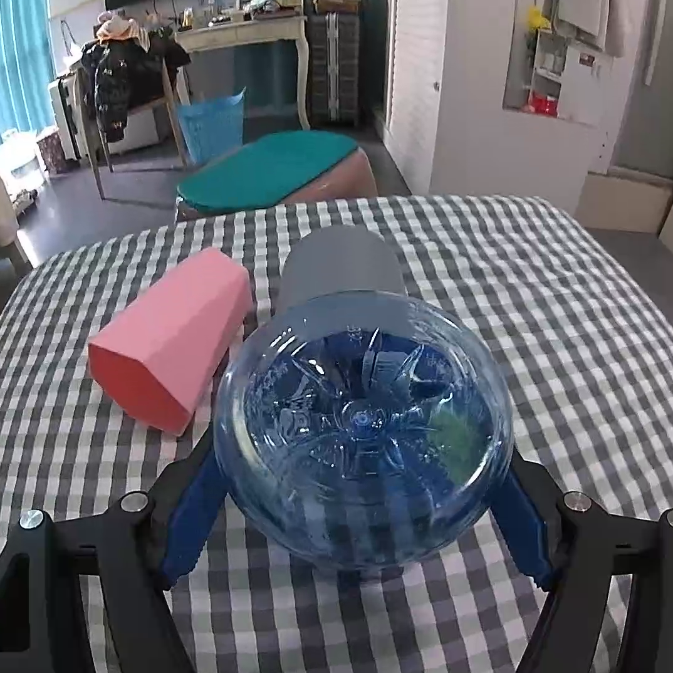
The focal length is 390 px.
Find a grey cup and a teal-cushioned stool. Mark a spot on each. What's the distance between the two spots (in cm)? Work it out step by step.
Grey cup: pixel (344, 266), depth ~ 18.3 cm
Teal-cushioned stool: pixel (275, 171), depth ~ 52.1 cm
Offset across the image ~ 22.4 cm
Depth offset = 52.1 - 18.3 = 33.8 cm
Total distance = sqrt(offset across the image**2 + depth offset**2) = sqrt(22.4**2 + 33.8**2) = 40.5 cm
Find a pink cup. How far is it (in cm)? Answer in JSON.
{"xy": [175, 340], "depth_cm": 16.5}
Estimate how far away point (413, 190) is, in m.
1.401
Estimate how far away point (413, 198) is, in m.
0.357
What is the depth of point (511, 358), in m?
0.229
